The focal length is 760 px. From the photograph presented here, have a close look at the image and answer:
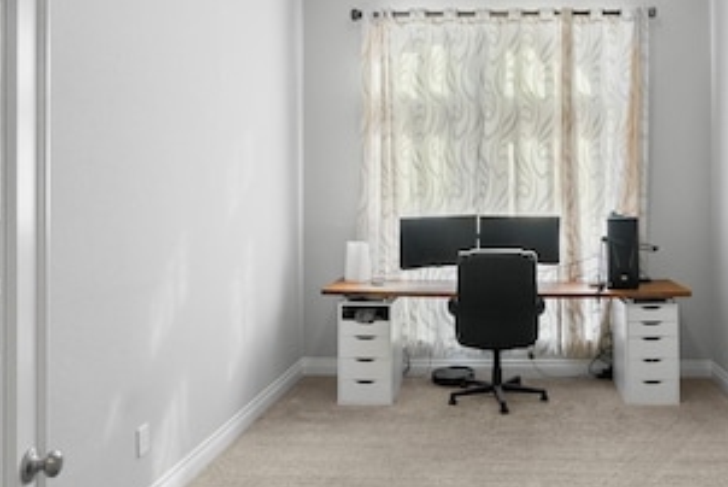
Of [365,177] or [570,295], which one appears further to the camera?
[365,177]

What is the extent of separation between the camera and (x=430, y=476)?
3.45 metres

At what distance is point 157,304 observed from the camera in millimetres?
3239

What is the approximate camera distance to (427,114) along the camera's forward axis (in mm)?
4924

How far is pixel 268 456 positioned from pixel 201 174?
1369mm

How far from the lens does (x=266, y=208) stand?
181 inches

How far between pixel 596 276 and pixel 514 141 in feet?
3.37

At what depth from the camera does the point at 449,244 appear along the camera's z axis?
4787mm

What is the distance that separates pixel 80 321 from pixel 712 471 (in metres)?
2.64

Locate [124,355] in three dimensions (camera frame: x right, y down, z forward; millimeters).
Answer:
(-831, 386, 2979)

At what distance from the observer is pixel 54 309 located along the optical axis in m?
2.51

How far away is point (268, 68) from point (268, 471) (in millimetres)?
2266

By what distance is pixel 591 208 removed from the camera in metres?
4.79

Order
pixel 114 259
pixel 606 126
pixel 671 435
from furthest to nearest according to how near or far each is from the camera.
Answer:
pixel 606 126 > pixel 671 435 > pixel 114 259

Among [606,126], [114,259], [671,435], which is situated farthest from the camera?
[606,126]

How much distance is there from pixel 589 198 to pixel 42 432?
12.9 feet

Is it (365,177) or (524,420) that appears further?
(365,177)

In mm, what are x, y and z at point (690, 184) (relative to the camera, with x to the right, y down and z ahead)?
(2160, -382, 4706)

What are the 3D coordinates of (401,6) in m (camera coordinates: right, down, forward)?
(0.26, -1.59, 4.96)

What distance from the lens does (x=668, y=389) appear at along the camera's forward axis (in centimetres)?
428

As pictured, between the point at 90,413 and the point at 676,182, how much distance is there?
3645 millimetres

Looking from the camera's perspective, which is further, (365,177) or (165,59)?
(365,177)

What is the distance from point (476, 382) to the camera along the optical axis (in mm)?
4957
